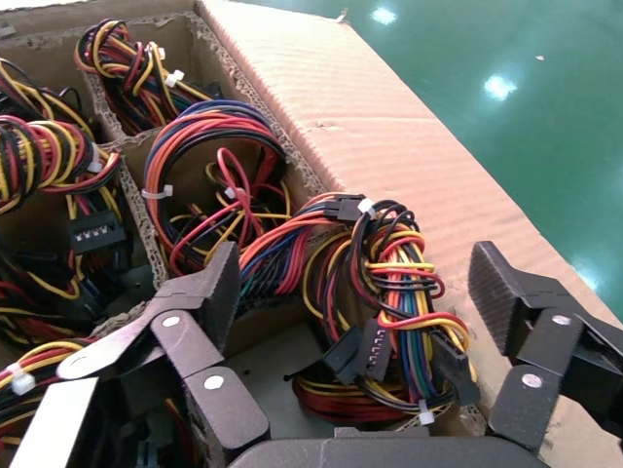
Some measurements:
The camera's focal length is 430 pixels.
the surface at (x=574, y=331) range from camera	0.10 m
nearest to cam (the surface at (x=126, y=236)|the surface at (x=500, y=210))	The surface at (x=126, y=236)
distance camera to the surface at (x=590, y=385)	0.10 m
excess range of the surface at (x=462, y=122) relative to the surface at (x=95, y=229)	1.26 m
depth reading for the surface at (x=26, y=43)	0.25 m
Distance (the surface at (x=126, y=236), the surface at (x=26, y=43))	0.14 m
